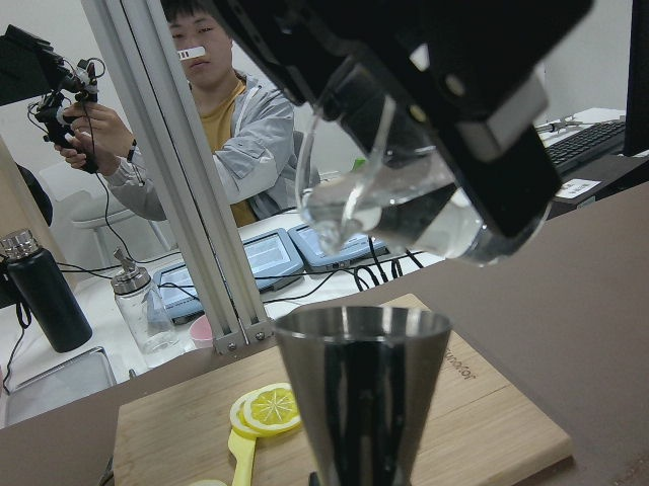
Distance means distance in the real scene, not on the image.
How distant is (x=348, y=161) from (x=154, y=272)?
0.99 metres

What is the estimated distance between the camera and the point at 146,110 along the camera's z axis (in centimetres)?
42.7

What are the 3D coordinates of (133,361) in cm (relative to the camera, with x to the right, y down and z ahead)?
(-30.7, 18.7, 75.6)

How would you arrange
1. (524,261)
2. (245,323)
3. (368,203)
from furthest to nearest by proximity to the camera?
(524,261) > (245,323) > (368,203)

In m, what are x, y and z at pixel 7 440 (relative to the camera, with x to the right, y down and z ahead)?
(-0.333, 0.206, 0.492)

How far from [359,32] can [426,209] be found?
0.06m

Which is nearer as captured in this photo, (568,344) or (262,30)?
(262,30)

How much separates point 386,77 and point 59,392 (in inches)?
28.94

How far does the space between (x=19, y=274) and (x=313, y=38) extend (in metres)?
0.82

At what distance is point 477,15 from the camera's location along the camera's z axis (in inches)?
3.44

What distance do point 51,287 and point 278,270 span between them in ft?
1.29

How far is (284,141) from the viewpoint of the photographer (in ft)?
3.98

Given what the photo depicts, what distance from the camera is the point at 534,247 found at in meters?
0.59

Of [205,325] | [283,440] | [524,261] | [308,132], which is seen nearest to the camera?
[308,132]

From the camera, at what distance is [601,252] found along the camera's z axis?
547 millimetres

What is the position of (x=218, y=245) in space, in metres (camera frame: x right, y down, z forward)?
(-0.111, 0.000, 0.489)

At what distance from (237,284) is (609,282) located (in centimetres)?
39.2

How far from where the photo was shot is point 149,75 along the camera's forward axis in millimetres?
419

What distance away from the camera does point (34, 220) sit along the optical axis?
1.03 meters

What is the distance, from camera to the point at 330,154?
0.18 metres

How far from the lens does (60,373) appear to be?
72.1cm

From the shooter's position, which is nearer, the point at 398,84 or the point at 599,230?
the point at 398,84

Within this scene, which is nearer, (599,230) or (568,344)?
(568,344)
